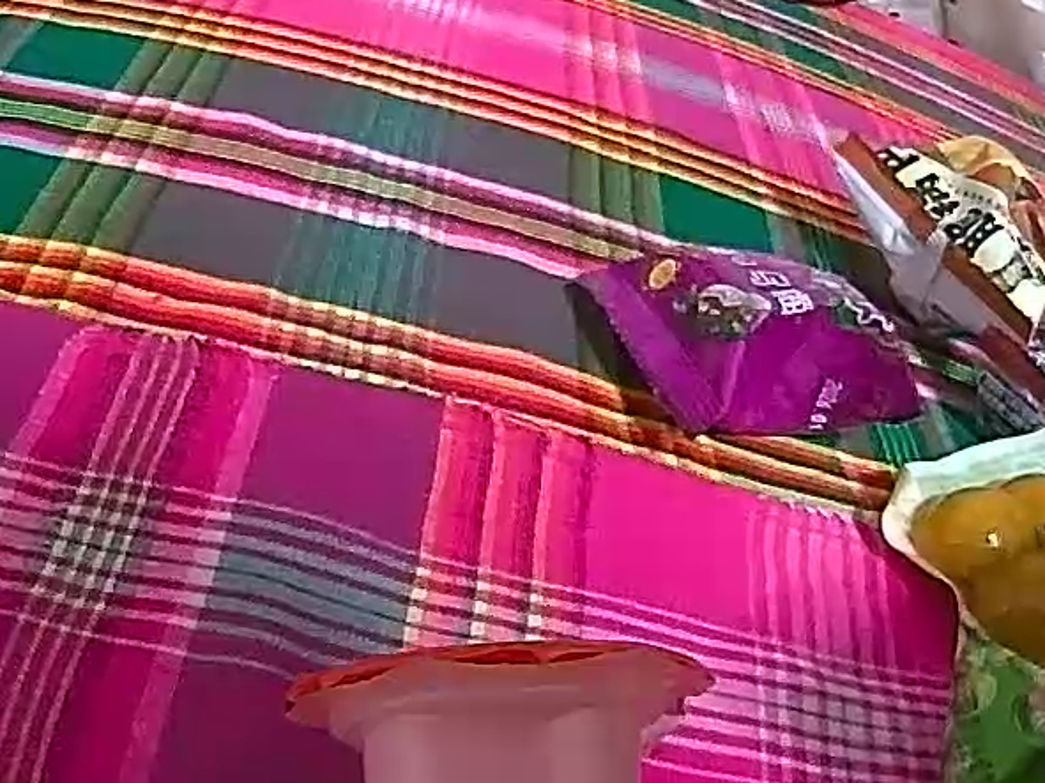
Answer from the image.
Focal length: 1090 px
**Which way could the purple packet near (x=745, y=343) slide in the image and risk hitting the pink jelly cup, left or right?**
left

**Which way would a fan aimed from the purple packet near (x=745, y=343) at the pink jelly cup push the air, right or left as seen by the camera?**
left

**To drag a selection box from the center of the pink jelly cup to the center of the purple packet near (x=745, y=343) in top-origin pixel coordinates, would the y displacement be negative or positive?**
negative

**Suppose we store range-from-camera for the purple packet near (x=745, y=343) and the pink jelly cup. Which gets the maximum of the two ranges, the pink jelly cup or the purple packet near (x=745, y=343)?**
the purple packet

